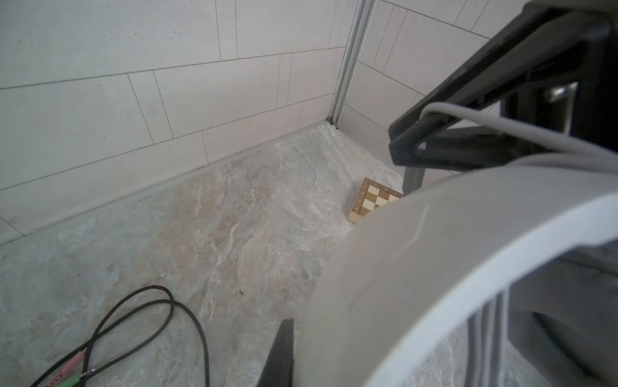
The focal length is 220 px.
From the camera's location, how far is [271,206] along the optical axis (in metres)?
0.472

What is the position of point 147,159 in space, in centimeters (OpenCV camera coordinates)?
(-30.8, -8.8, 44.0)

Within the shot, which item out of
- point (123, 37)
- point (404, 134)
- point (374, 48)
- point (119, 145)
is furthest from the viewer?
point (374, 48)

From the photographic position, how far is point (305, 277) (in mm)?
387

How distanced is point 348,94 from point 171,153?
0.557m

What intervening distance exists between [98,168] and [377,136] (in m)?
0.706

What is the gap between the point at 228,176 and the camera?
0.506 metres

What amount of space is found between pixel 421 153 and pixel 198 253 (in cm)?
37.4

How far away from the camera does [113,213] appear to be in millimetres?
404

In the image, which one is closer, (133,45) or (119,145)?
(133,45)

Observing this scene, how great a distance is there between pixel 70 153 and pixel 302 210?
41.0cm

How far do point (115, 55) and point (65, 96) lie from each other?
0.288ft

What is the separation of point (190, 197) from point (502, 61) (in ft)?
1.571

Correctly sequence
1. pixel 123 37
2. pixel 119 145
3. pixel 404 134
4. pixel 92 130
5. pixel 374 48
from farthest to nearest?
1. pixel 374 48
2. pixel 119 145
3. pixel 92 130
4. pixel 123 37
5. pixel 404 134

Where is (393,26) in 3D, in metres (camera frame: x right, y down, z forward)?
(0.238, -0.420, 0.543)

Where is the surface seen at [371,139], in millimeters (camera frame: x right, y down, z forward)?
(243, -205, 723)

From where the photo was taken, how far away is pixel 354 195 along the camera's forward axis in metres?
0.536

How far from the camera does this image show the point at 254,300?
13.82 inches

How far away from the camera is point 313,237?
0.442 m

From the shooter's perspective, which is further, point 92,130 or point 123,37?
point 92,130

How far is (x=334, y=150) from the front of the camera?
0.637m

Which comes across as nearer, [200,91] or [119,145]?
[119,145]

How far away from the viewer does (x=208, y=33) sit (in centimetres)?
37.9
